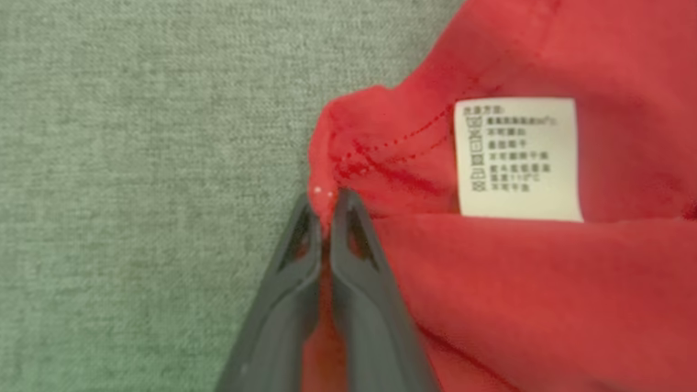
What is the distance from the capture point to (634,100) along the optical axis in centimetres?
10.2

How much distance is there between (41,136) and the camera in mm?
97

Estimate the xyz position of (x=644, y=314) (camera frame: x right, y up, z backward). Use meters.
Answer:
(0.060, -0.024, -0.092)

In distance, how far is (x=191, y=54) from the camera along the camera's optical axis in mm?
108

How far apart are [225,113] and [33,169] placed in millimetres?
45

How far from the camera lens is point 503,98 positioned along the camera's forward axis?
0.107m

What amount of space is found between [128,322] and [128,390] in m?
0.014

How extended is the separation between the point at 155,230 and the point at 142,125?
0.084ft

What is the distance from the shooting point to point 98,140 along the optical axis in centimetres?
9.9

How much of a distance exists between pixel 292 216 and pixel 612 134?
75mm

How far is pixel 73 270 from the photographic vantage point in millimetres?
91

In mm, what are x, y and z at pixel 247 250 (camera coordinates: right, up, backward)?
(-23, -12, -98)

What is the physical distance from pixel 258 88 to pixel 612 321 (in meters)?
0.093

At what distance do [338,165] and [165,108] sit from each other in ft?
0.143

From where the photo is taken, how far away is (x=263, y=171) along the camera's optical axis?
103mm

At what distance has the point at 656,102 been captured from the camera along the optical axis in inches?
3.99

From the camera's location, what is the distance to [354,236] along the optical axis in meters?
0.092

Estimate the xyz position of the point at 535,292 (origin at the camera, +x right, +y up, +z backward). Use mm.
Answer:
(40, -20, -96)
